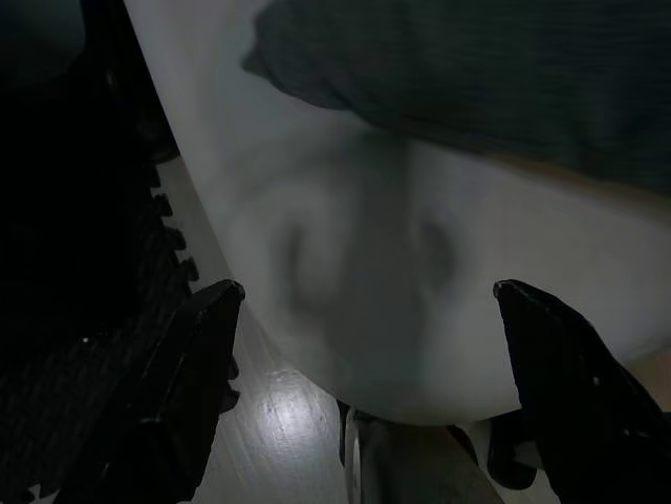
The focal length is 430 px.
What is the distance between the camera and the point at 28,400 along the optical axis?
566 millimetres

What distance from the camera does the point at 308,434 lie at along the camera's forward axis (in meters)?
0.625

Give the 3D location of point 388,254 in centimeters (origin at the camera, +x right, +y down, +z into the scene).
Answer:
(2.8, 0.2, 24.2)

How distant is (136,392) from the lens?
69mm

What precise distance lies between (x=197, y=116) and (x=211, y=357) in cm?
20.2

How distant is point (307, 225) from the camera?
0.243 meters

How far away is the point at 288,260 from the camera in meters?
0.239

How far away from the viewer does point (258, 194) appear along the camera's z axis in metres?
0.244

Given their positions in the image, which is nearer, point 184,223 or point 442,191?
point 442,191

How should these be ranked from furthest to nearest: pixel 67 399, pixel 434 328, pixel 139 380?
1. pixel 67 399
2. pixel 434 328
3. pixel 139 380

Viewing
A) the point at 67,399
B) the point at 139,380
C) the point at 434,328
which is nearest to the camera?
the point at 139,380

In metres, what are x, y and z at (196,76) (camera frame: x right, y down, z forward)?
(-0.085, -0.104, 0.254)

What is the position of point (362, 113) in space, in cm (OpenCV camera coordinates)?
(1.3, -7.7, 24.2)

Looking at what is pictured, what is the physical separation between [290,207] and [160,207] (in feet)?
1.517

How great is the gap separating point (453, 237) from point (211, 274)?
0.474 m

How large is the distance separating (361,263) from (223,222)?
81mm

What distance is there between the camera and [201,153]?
249 millimetres

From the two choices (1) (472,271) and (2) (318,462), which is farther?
(2) (318,462)

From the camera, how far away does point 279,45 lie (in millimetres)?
237

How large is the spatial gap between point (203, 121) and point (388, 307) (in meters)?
0.152

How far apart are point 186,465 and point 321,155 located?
0.651 feet

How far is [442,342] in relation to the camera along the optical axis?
0.766 ft
